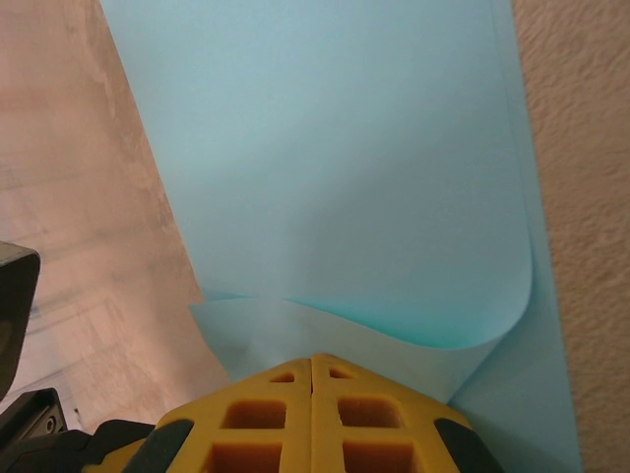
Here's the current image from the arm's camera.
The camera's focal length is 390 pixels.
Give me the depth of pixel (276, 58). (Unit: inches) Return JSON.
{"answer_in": 2.9}

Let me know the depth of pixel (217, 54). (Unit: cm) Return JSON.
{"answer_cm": 8.5}

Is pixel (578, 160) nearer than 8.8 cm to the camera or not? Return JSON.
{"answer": true}

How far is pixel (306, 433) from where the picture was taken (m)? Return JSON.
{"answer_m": 0.061}

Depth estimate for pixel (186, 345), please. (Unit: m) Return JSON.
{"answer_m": 0.153}

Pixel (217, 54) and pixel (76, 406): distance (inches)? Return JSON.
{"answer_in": 27.9}

